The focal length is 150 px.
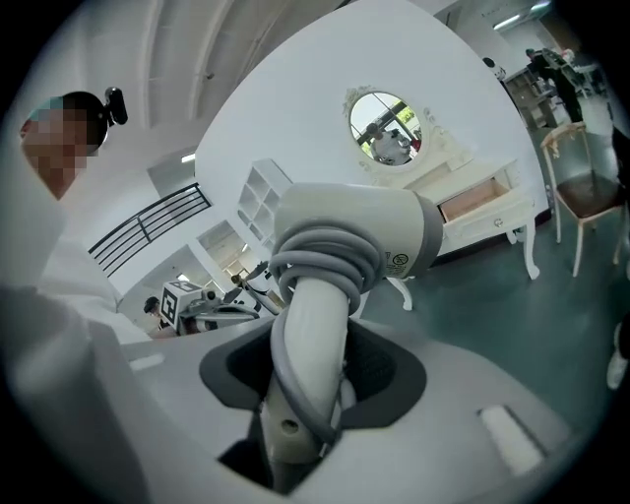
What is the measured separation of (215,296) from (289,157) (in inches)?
61.00

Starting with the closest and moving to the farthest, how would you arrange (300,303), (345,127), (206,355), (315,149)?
1. (206,355)
2. (300,303)
3. (345,127)
4. (315,149)

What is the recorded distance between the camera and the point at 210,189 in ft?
8.28

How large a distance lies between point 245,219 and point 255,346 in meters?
2.19

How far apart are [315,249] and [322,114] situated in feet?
4.69

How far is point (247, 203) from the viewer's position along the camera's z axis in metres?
1.82

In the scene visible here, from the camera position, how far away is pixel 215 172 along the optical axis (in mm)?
2144

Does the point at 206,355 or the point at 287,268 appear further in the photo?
the point at 287,268

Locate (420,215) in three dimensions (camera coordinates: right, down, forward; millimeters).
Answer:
(82, -27, 100)

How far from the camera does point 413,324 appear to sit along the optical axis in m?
1.01

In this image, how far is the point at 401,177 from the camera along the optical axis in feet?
3.17

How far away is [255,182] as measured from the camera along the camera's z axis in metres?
1.52

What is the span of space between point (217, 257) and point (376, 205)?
3.64 m

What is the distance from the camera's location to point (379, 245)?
0.335ft

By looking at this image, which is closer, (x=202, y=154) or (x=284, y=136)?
(x=284, y=136)

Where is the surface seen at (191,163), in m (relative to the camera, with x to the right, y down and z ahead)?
(-2.773, -1.946, 2.490)

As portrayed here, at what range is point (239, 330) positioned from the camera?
75 mm

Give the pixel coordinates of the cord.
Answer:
[320,261]
